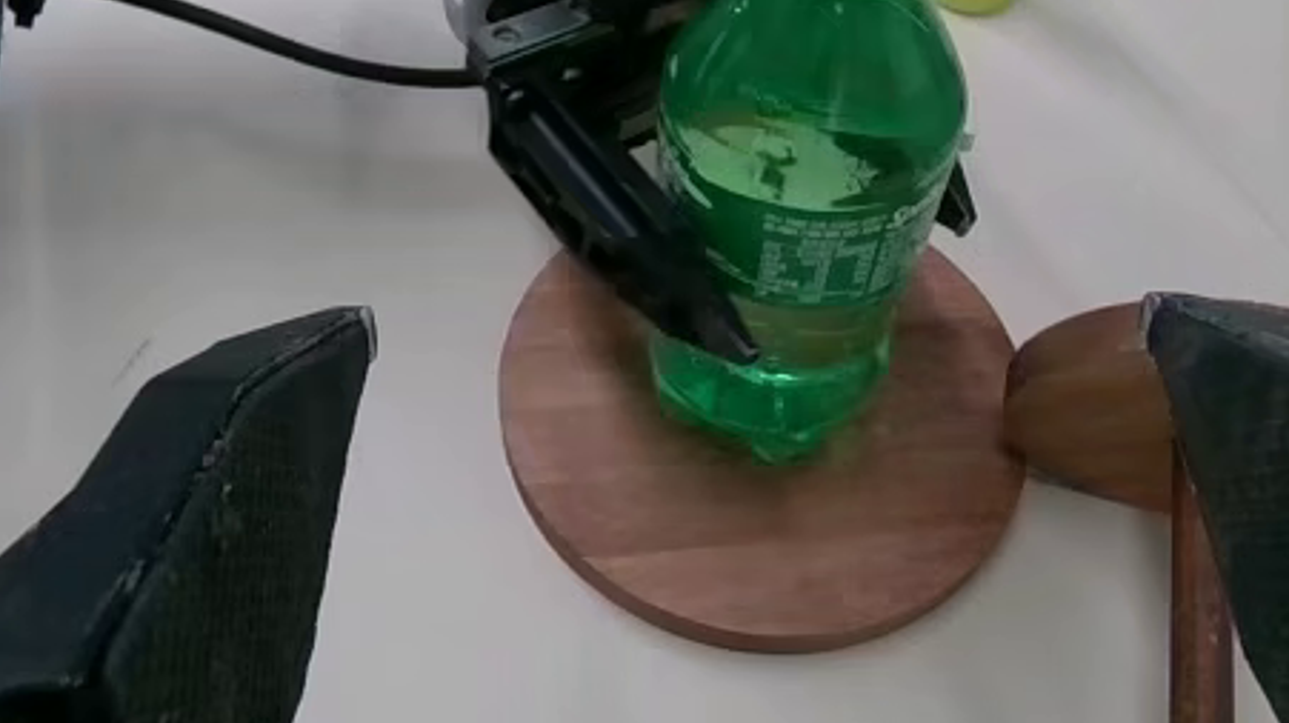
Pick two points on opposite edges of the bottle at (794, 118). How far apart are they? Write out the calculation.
Real size ~ 5.7 cm
Endpoints: (664, 75), (949, 170)
Apparent size = sqrt((949 - 664)**2 + (170 - 75)**2) = 300 px
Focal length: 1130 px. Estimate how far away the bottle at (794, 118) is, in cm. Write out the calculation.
Depth = focal length * real size / apparent size = 1130 * 5.7 / 300 = 21.5 cm
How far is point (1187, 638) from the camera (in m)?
0.23
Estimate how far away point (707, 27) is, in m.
0.21
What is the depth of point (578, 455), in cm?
28.4
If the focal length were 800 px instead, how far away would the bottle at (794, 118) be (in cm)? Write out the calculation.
Depth = focal length * real size / apparent size = 800 * 5.7 / 300 = 15.2 cm
